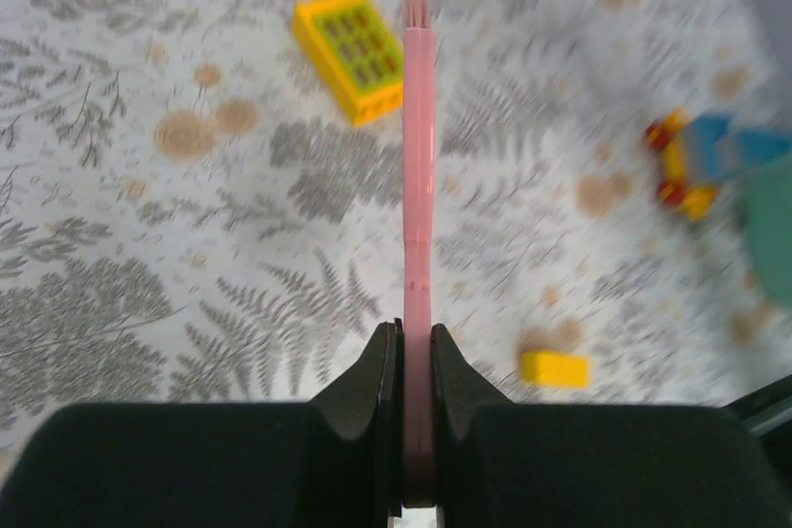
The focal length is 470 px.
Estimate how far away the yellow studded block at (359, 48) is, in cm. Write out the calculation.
Actual size ≈ 6.7 cm
Opposite edges: (320, 74), (388, 30)
Size in pixels = sqrt((388 - 320)^2 + (74 - 30)^2) = 81 px
Distance = focal length * actual size / size in pixels = 470 * 6.7 / 81 = 38.9 cm
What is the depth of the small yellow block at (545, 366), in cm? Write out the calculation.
Actual size ≈ 5.9 cm
Opposite edges: (519, 365), (589, 370)
Size in pixels = sqrt((589 - 519)^2 + (370 - 365)^2) = 70 px
Distance = focal length * actual size / size in pixels = 470 * 5.9 / 70 = 39.6 cm
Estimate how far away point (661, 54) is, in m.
0.56
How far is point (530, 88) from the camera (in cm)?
47.4
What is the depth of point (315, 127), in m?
0.38
